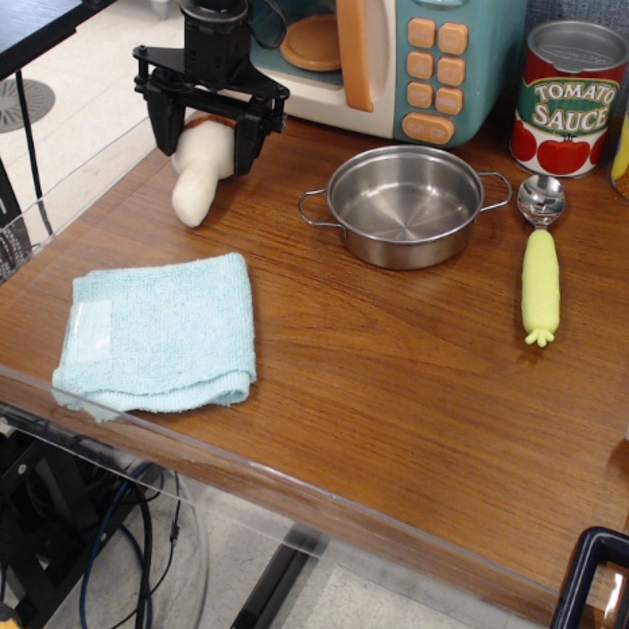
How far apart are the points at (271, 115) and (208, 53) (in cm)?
5.5
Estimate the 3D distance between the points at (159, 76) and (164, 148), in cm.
5.0
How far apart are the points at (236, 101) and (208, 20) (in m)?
0.068
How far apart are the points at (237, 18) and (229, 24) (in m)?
0.007
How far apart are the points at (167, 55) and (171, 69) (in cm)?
1.5
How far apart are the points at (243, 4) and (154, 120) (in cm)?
9.9
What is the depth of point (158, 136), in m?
0.545
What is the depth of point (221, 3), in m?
0.469
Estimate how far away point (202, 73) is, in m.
0.505
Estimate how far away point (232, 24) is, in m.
0.476
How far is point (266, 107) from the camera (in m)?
0.522
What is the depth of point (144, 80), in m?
0.527
